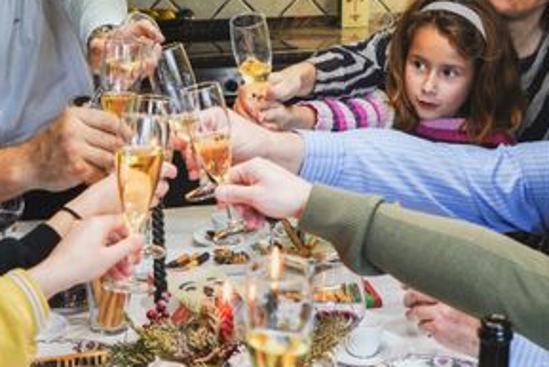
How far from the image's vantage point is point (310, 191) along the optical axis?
61.1 inches

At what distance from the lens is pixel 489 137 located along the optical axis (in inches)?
91.5

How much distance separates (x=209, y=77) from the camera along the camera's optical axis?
11.9 feet

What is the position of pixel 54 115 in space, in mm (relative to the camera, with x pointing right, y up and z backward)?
(-677, 210, -2959)

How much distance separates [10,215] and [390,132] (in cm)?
82

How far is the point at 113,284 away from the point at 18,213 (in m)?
0.45

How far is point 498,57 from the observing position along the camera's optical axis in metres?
2.34

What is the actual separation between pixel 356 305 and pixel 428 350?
19cm

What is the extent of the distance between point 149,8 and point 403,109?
6.48 ft

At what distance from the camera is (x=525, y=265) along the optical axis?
4.70ft

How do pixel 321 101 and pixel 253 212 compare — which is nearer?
pixel 253 212

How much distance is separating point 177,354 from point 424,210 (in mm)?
901

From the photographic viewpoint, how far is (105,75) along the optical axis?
1787 mm

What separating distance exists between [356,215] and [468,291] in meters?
0.20

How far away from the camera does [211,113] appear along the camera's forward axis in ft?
5.03

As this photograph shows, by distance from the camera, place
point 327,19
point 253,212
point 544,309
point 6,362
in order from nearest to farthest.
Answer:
point 6,362 → point 544,309 → point 253,212 → point 327,19

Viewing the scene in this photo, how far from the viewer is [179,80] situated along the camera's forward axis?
1757 millimetres

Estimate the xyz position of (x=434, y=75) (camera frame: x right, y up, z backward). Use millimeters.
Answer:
(377, 257, -2332)

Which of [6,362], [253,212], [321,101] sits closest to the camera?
[6,362]

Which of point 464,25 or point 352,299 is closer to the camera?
point 352,299

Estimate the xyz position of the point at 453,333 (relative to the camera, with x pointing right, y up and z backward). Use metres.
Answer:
(0.28, -0.23, -1.55)

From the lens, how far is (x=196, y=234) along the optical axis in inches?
85.2
